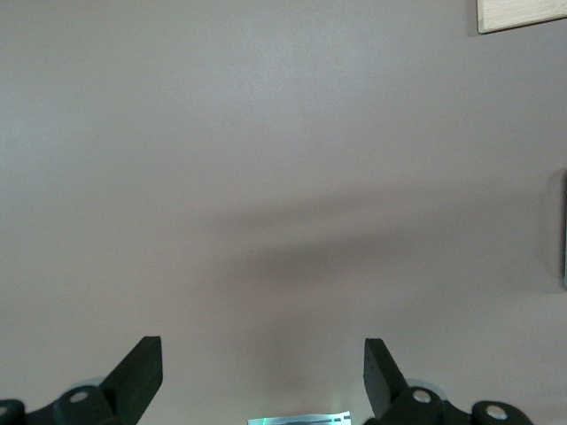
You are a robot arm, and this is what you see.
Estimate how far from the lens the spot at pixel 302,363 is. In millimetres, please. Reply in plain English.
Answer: Measured from the camera, the spot at pixel 302,363 is 611 millimeters away.
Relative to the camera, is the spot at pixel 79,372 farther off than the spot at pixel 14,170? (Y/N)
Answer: Y
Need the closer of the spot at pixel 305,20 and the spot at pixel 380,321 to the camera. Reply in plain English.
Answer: Looking at the spot at pixel 305,20 and the spot at pixel 380,321, the camera sits closer to the spot at pixel 305,20.
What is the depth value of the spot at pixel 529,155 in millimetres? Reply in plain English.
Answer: In this image, the depth of the spot at pixel 529,155 is roughly 500 millimeters.
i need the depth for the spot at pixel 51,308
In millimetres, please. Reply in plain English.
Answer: In camera coordinates, the spot at pixel 51,308 has a depth of 607 millimeters.
